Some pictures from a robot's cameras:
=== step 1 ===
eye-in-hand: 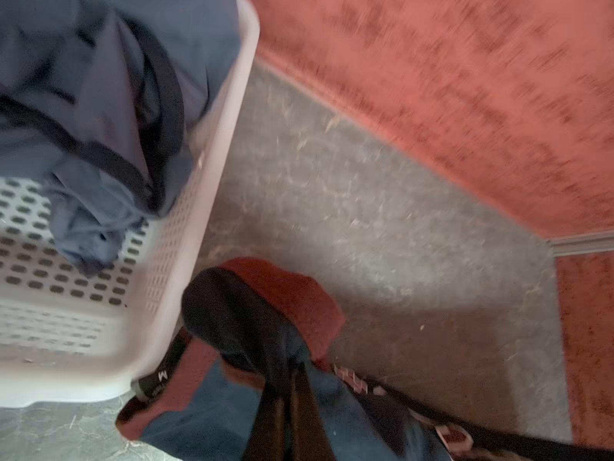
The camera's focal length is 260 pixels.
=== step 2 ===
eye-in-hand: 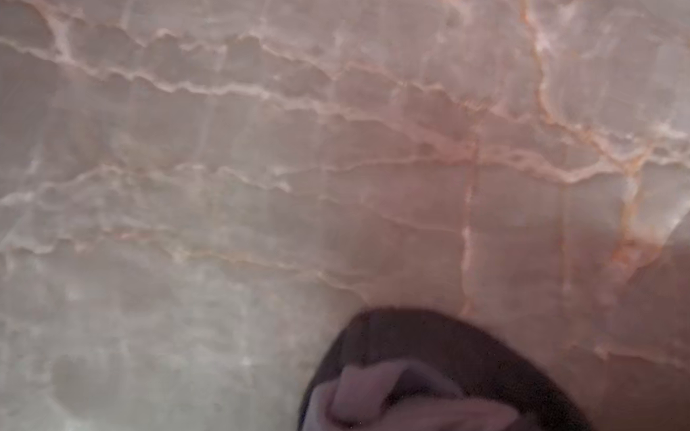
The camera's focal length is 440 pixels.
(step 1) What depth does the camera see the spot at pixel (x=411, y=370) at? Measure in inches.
Along the camera's viewing axis, the spot at pixel (x=411, y=370) is 16.2 inches out.
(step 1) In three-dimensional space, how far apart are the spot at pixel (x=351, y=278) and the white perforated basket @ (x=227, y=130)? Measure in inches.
The real-world distance between the spot at pixel (x=351, y=278) and the white perforated basket @ (x=227, y=130) is approximately 10.2 inches.
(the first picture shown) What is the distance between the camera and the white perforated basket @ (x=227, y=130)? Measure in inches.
The distance between the lens and the white perforated basket @ (x=227, y=130) is 8.9 inches.
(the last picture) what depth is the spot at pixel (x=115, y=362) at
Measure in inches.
The scene depth at the spot at pixel (x=115, y=362) is 4.0 inches.
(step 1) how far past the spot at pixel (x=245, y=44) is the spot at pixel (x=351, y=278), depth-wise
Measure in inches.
The spot at pixel (x=351, y=278) is more remote from the camera than the spot at pixel (x=245, y=44) by 5.2 inches.
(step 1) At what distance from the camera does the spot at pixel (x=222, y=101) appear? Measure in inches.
From where the picture was taken, the spot at pixel (x=222, y=101) is about 9.5 inches away.
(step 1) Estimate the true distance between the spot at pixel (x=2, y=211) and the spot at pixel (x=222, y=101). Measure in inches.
Taking depth into account, the spot at pixel (x=2, y=211) and the spot at pixel (x=222, y=101) are 8.6 inches apart.
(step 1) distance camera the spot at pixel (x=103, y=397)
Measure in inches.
From the lens, the spot at pixel (x=103, y=397) is about 5.8 inches away.
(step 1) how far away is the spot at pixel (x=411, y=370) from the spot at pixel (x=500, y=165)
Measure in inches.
Going straight from the spot at pixel (x=500, y=165) to the spot at pixel (x=411, y=370) covers 15.6 inches.
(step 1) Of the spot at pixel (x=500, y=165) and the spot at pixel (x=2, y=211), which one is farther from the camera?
Ranking the spot at pixel (x=2, y=211) and the spot at pixel (x=500, y=165) by depth, the farther comes out as the spot at pixel (x=500, y=165).
